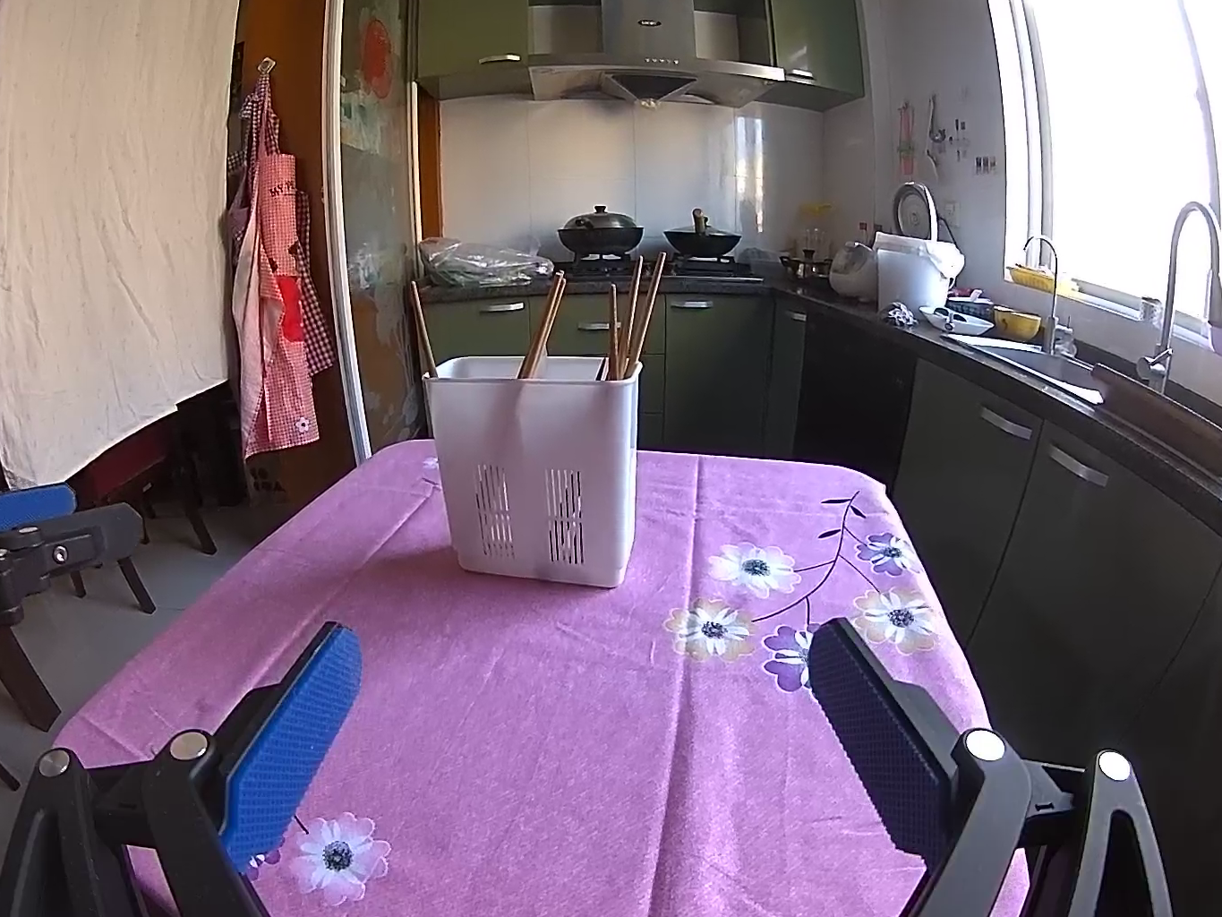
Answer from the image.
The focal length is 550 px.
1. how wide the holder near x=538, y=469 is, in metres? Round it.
It's about 0.14m across.
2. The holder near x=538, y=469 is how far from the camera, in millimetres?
I'd say 371mm.
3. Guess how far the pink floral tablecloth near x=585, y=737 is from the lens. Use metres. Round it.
Looks like 0.28m.
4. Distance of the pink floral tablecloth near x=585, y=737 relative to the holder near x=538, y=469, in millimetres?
Around 177mm.
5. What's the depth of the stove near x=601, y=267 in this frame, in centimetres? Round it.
202cm or so.
